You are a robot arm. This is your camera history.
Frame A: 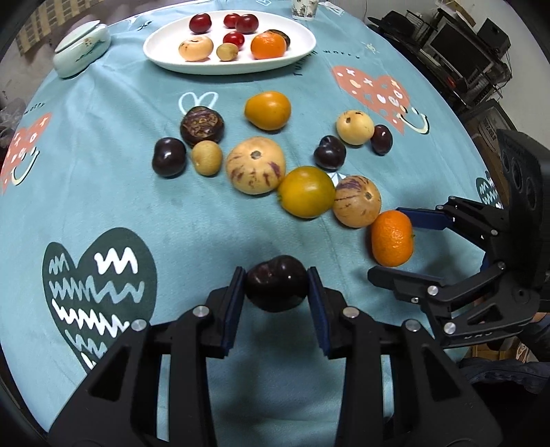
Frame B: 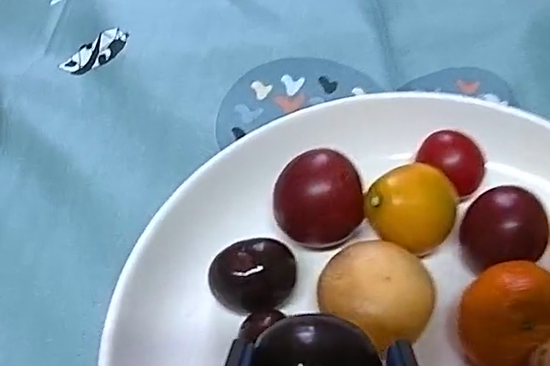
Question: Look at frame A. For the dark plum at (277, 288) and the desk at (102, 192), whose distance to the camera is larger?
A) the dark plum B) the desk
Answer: B

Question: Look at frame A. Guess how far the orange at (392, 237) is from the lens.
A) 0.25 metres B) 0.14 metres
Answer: B

